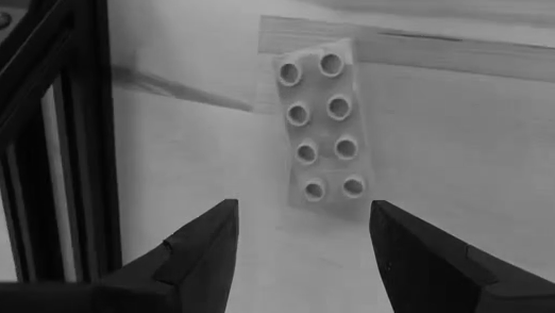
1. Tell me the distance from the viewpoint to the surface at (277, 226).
18 centimetres
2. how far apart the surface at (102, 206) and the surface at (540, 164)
22 centimetres
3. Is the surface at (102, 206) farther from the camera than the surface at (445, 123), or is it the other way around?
The surface at (102, 206)
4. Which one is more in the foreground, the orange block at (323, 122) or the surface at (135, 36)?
The orange block at (323, 122)
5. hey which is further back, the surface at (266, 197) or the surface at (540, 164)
The surface at (266, 197)
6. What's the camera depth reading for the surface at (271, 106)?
16 centimetres
